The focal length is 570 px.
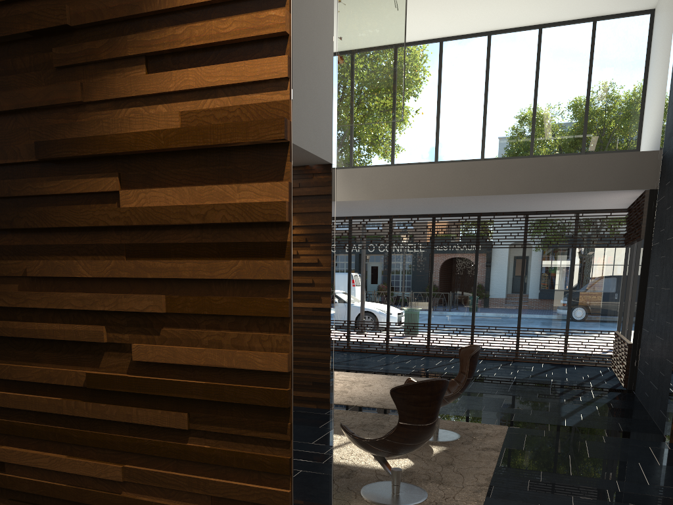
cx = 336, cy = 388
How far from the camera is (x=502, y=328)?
11.0 metres

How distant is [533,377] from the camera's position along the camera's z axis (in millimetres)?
9290

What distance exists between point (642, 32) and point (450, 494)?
9487 millimetres

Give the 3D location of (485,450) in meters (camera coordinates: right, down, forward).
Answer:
(1.38, 0.57, 5.25)

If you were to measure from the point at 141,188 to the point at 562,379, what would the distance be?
8611 mm

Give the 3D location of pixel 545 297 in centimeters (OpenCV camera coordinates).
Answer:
(393, -171, 1064)

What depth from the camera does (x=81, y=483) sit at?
1.80m

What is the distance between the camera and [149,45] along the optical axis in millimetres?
1435

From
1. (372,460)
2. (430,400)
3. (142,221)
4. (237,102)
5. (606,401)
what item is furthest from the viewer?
(606,401)

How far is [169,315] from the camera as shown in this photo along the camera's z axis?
1.58 metres

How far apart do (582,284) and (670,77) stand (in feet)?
12.3

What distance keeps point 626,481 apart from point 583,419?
2.09 m

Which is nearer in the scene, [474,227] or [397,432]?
[397,432]

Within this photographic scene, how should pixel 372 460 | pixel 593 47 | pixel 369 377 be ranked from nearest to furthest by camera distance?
1. pixel 372 460
2. pixel 369 377
3. pixel 593 47

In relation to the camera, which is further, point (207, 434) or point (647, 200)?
point (647, 200)

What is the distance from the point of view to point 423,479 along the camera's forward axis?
4451 millimetres

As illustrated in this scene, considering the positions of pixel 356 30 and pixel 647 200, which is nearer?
pixel 356 30

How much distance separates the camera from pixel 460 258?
11.1 meters

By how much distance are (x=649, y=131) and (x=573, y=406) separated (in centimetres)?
486

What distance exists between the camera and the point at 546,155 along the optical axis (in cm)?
1020

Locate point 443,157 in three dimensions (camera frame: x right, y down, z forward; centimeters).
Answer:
(206, -443, 1085)

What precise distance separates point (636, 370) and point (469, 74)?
628cm

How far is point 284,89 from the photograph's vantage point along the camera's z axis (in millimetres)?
1351
